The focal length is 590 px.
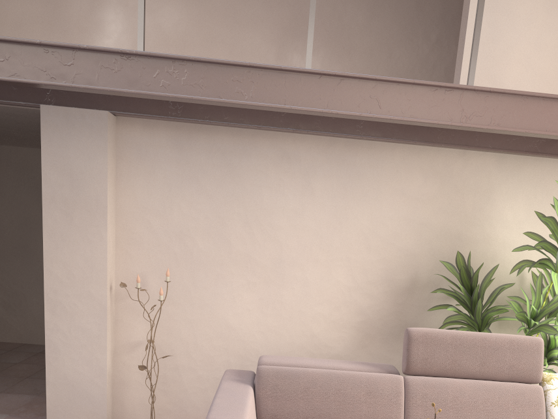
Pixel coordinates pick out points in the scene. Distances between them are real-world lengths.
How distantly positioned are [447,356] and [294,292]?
1.27 m

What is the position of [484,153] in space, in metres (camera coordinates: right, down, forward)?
(1.36, -0.36, 4.09)

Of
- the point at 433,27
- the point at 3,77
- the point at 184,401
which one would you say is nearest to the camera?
the point at 3,77

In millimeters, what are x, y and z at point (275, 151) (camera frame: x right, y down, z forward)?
(-20, -356, 4102)

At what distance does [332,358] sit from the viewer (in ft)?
13.3

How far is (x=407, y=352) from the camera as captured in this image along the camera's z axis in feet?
10.3

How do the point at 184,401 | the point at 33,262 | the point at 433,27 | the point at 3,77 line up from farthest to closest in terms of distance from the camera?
the point at 33,262, the point at 433,27, the point at 184,401, the point at 3,77

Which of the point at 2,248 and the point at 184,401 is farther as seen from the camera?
the point at 2,248

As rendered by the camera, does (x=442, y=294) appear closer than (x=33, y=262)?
Yes

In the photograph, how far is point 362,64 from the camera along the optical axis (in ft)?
19.5

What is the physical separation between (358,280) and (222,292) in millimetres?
937

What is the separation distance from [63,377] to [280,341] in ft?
4.82

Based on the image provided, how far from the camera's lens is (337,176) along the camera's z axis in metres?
4.09

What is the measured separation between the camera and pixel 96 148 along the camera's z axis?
3.92m

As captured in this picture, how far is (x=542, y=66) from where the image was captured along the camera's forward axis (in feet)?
13.8

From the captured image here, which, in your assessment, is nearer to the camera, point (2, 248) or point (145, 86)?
point (145, 86)

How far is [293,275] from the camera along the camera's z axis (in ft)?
13.4

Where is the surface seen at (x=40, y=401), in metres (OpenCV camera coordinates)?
(-1.83, 1.43, 4.40)

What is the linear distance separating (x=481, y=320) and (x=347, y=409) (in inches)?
47.4

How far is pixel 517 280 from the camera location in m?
4.06

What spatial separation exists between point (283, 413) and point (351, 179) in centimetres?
175

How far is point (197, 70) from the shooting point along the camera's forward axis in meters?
3.41

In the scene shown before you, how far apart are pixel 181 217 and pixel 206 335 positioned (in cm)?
81
